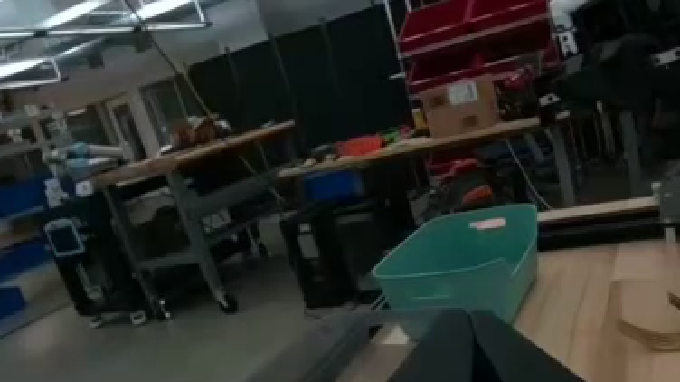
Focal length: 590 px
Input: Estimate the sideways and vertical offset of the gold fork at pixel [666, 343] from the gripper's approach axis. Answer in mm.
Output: Right: 189 mm, down: 188 mm.
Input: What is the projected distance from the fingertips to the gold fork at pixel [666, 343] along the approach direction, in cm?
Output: 33 cm.
